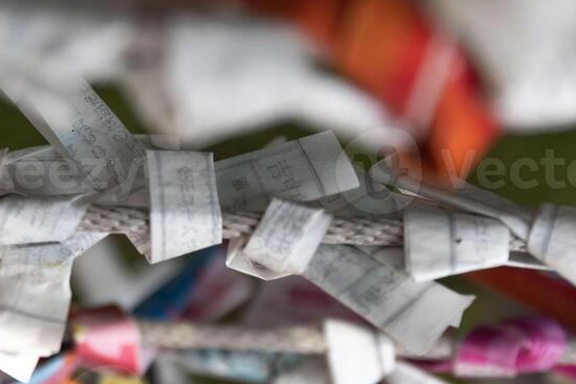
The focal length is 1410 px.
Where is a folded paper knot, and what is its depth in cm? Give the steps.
Position in the image: (511, 348)
Edge pixels: (454, 360), (566, 337)
Size in the image = √((566 - 454)² + (360 - 337)²) = 114 px
Actual size ≈ 2.6 cm
Distance from the camera = focal length · actual size / size in the image = 1410 · 2.6 / 114 = 32.2 cm
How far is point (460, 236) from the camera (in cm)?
28.5
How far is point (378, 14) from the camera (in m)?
0.302
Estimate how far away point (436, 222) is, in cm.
28.6
